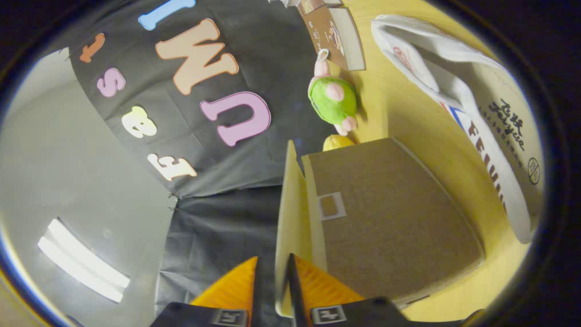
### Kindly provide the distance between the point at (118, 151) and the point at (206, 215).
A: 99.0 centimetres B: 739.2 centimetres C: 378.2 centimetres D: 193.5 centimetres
A: 99.0 centimetres

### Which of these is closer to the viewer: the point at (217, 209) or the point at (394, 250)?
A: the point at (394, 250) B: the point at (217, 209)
A: the point at (394, 250)

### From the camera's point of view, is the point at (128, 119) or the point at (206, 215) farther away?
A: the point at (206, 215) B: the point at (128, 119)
A: the point at (206, 215)

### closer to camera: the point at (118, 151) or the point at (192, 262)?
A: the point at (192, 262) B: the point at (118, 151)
A: the point at (192, 262)

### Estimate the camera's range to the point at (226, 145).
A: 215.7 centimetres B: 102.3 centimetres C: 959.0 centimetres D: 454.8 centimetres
B: 102.3 centimetres

